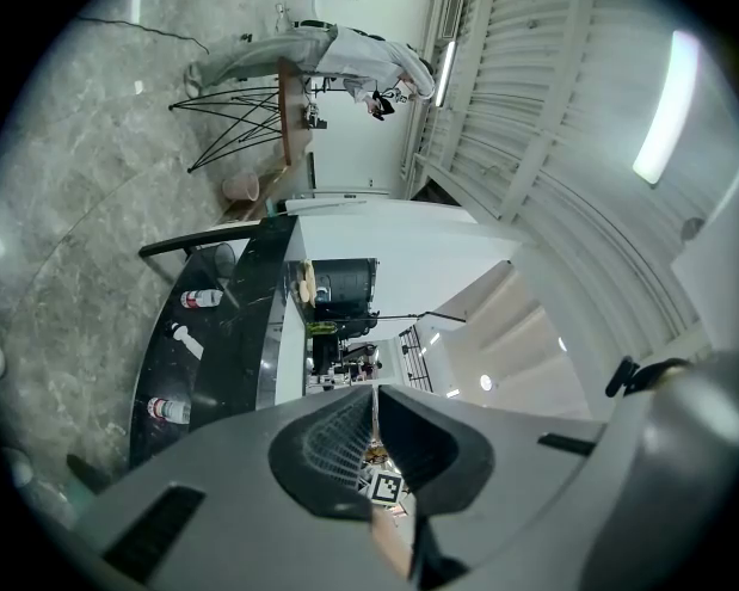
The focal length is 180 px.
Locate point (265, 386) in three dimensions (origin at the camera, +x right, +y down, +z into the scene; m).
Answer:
(-0.212, 0.184, 0.316)

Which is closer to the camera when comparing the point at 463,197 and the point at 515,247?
the point at 515,247

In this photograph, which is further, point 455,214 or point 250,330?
point 455,214

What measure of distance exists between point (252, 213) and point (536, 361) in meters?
6.337

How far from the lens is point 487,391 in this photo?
4922 mm

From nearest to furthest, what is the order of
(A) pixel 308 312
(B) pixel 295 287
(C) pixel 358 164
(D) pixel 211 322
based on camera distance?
(D) pixel 211 322, (B) pixel 295 287, (A) pixel 308 312, (C) pixel 358 164

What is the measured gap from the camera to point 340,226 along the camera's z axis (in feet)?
3.950

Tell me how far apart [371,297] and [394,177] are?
12.697ft

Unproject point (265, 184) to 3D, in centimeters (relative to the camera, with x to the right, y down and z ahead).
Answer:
(-116.0, -123.5, 167.4)

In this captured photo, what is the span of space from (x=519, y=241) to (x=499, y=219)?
1.545ft

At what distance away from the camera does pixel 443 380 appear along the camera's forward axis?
558.2 centimetres

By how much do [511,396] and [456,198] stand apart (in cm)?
562.0

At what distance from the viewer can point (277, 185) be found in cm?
186.0

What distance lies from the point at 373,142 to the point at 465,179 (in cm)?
237.9

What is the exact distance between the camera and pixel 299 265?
0.669 metres

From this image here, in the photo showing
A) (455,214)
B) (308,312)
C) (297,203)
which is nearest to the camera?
(308,312)

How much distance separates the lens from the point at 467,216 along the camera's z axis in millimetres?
2150

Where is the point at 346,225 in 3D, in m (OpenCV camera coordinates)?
(-0.160, -0.493, 1.209)

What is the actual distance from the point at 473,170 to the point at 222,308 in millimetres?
3295

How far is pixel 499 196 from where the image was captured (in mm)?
1817

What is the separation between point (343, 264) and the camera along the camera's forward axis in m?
1.676

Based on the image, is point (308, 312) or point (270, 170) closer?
point (308, 312)

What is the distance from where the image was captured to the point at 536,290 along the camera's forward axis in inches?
51.22
